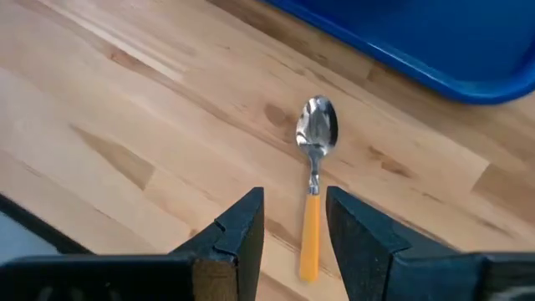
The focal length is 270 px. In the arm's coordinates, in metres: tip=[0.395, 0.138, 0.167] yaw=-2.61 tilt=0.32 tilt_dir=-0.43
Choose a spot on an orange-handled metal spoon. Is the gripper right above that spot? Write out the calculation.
Orange-handled metal spoon: at (313, 180)
Going straight down, the gripper lands at: (312, 153)
Offset right in the picture ≈ 0.002 m
Offset up in the picture ≈ -0.028 m
Picture right, in the arm's axes = (cos(yaw), sin(yaw)) = (cos(-2.61), sin(-2.61)) = (-0.862, -0.507)
Picture up, in the arm's axes = (-sin(yaw), cos(yaw)) = (0.507, -0.862)
Move = offset right * picture right + offset up * picture up = 0.002 * (-0.862, -0.507) + (-0.028) * (0.507, -0.862) = (-0.016, 0.023) m
New position = tip + move = (0.395, 0.138) + (-0.016, 0.023) = (0.379, 0.161) m
Distance to move = sqrt((-0.016)^2 + 0.023^2) = 0.028 m
Lined up (within 0.02 m)? 0.028 >= 0.02, so no
